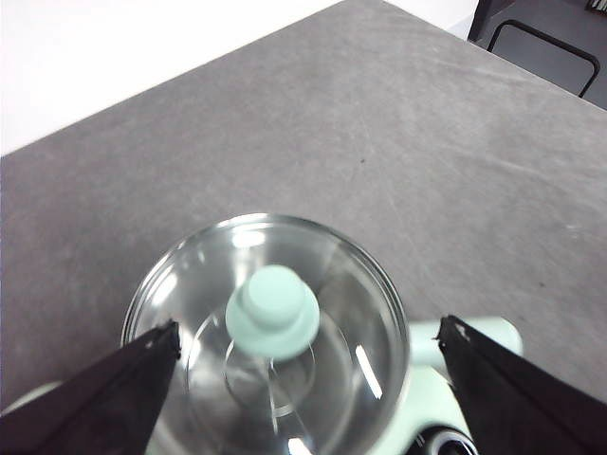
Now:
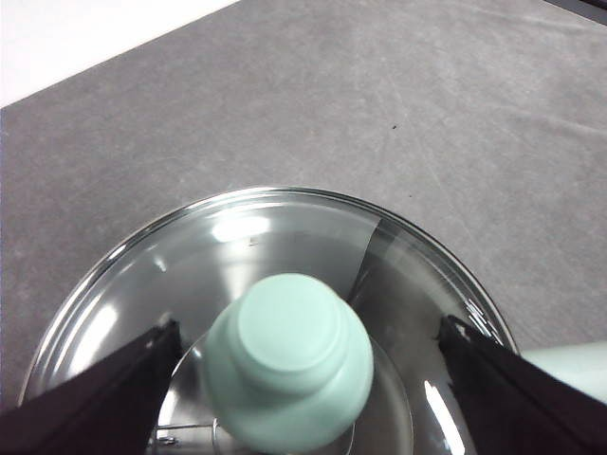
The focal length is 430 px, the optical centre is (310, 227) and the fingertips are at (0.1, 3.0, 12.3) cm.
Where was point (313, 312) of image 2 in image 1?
[287, 284]
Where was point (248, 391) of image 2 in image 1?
[253, 324]
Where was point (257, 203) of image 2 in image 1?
[256, 224]
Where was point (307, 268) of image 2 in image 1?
[287, 265]
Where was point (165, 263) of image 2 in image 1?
[204, 258]
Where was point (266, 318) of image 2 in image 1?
[263, 286]
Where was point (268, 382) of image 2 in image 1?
[264, 318]
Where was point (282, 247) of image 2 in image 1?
[272, 253]
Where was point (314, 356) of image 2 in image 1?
[287, 306]
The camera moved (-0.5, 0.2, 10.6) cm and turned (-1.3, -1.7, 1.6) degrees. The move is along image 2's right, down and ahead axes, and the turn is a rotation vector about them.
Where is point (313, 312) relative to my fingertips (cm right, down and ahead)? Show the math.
Match in image 1: (287, 284)
Lens distortion: small
With the camera's turn undone = (287, 284) rotated by (1.3, 1.7, -1.6) degrees = (301, 274)
Shift in y = 274 - 312 = -38 px
Pixels from centre = 274 - 227 = 47 px
Depth = (focal length · move down - pixels from centre · move ahead) / shift = (430 · 0.2 - 47 · 10.6) / (-38) = (86 - 498.2) / (-38) = -412.2 / (-38) = 10.8 cm
Right of the camera = (x - centre x) · depth / focal length = (313 - 310) · 10.8 / 430 = 0.1 cm
Down from the camera = (y - centre y) · depth / focal length = (312 - 227) · 10.8 / 430 = 2.1 cm
From the fingertips = (right, down, depth) - fingertips = (0.1, 2.1, 10.8) - (0.1, 3.0, 12.3) = (0.0, -0.9, -1.5) cm
Between the fingers? maybe
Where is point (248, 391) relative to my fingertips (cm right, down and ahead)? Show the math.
Match in image 1: (253, 324)
Lens distortion: small
With the camera's turn undone = (253, 324) rotated by (1.3, 1.7, -1.6) degrees = (269, 315)
Shift in y = 315 - 391 = -76 px
Pixels from centre = 315 - 227 = 88 px
Depth = (focal length · move down - pixels from centre · move ahead) / shift = (430 · 0.2 - 88 · 10.6) / (-76) = (86 - 932.8) / (-76) = -846.8 / (-76) = 11.1 cm
Right of the camera = (x - centre x) · depth / focal length = (248 - 310) · 11.1 / 430 = -1.6 cm
Down from the camera = (y - centre y) · depth / focal length = (391 - 227) · 11.1 / 430 = 4.2 cm
From the fingertips = (right, down, depth) - fingertips = (-1.6, 4.2, 11.1) - (0.1, 3.0, 12.3) = (-1.7, 1.2, -1.2) cm
Between the fingers? yes
